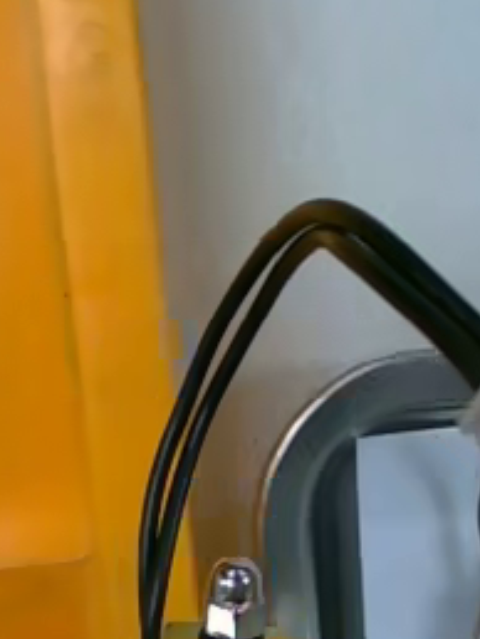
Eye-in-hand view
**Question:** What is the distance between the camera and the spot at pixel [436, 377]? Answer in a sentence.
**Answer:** From the viewpoint of this photo, the spot at pixel [436, 377] is 213 millimeters away.

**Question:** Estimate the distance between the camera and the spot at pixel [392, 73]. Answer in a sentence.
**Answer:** The z-distance from the camera to the spot at pixel [392, 73] is 236 millimeters.

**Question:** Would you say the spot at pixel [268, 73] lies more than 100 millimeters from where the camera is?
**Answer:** yes

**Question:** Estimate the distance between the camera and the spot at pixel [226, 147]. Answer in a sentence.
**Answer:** Seen from the camera, the spot at pixel [226, 147] lies at a depth of 234 millimeters.

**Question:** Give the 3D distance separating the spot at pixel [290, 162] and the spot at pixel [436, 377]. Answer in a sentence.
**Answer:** The direct distance between the spot at pixel [290, 162] and the spot at pixel [436, 377] works out to 63 millimeters.

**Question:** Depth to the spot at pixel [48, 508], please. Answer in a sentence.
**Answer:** The spot at pixel [48, 508] has a depth from the camera of 238 millimeters.

